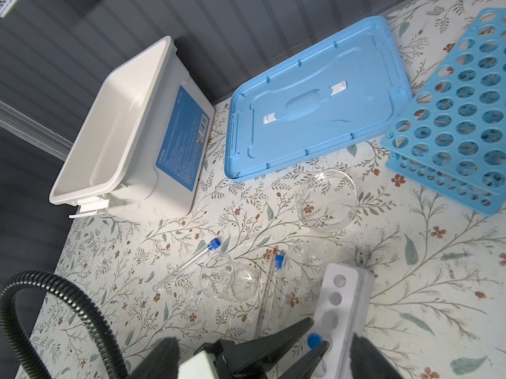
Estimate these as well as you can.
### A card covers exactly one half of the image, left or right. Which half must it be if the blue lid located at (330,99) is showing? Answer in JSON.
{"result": "left"}

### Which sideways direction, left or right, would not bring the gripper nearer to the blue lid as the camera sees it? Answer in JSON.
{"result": "left"}

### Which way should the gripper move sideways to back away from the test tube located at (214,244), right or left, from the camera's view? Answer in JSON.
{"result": "right"}

